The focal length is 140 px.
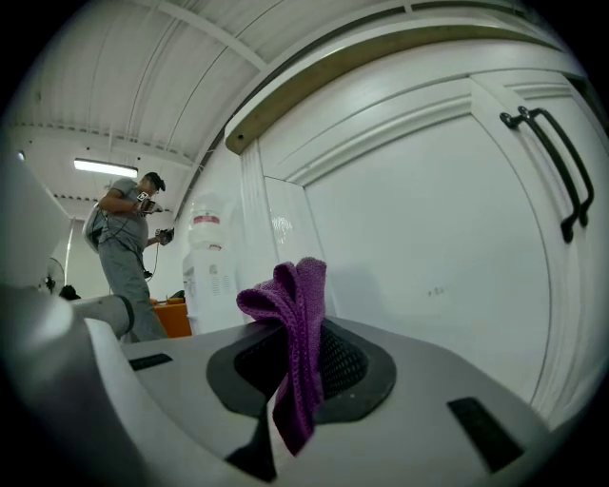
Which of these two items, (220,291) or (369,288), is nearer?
(369,288)

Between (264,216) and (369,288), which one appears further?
(264,216)

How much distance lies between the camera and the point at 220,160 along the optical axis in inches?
60.92

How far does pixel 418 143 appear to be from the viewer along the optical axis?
8.7 centimetres

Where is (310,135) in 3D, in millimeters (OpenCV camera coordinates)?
(4, -123, 141)

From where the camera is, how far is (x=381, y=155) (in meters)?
0.104

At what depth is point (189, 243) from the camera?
0.863 metres

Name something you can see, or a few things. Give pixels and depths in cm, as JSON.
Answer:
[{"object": "door panel", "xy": [428, 266], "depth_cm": 8.3}, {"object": "cloth", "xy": [291, 314], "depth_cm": 8.6}]

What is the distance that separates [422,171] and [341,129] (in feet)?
0.291

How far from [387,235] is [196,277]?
37.33 inches

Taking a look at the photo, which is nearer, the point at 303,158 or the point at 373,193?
the point at 373,193

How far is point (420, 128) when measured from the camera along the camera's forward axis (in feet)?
0.277

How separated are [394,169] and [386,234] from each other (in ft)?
0.177

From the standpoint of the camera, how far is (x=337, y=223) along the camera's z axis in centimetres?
12.2

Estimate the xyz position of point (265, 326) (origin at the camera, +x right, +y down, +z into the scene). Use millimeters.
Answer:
(-26, 52, 81)

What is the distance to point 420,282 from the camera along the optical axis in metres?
0.085

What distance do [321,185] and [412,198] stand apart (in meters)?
0.081

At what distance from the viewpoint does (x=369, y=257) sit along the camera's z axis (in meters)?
0.106
